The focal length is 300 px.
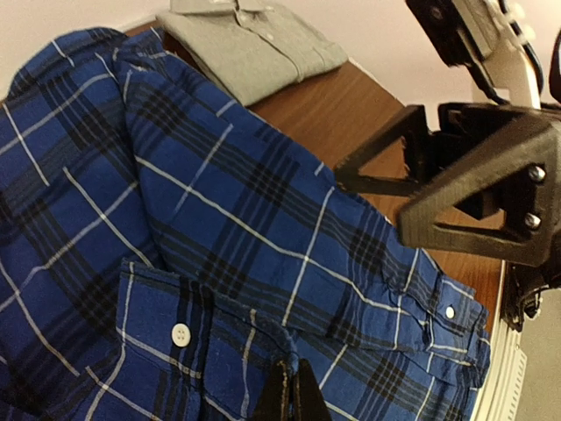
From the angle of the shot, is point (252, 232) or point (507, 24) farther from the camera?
point (252, 232)

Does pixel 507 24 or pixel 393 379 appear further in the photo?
pixel 393 379

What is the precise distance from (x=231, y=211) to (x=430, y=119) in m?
0.449

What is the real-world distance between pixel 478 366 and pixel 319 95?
0.422 metres

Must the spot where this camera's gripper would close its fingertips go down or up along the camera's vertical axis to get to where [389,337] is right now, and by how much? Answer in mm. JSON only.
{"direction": "down", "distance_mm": 63}

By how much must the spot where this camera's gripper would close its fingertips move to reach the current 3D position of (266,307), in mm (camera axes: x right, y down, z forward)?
(-19, 19, 142)

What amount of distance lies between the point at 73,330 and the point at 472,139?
294mm

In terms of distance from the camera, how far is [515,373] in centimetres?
33.0

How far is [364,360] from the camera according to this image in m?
0.253

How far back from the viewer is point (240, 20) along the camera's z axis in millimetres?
360

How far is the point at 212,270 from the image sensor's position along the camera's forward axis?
226 millimetres

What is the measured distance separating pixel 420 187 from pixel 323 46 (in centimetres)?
35.0

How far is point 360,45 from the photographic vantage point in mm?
480

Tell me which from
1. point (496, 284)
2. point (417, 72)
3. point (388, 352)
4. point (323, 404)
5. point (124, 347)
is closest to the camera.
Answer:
point (323, 404)

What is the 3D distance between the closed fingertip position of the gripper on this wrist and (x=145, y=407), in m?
0.143

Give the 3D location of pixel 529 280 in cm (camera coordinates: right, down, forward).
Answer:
(40.5, 10.2, 37.2)

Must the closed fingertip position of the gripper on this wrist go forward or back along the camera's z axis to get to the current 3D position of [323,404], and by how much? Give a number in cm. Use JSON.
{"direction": "back", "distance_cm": 2.8}

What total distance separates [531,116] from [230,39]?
36.3 centimetres

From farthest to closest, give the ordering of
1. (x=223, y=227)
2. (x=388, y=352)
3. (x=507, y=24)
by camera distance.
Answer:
(x=388, y=352), (x=223, y=227), (x=507, y=24)

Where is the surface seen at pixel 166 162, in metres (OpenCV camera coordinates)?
(-0.102, -0.048, 0.231)

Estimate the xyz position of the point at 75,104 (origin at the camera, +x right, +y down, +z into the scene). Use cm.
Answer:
(-21.6, -11.7, 23.1)

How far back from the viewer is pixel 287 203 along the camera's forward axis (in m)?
0.287

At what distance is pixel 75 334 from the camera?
16.7 centimetres

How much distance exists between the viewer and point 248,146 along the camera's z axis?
288 mm

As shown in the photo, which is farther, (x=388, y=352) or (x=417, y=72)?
(x=417, y=72)

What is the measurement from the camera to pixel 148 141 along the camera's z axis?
227mm

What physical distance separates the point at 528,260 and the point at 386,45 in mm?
498
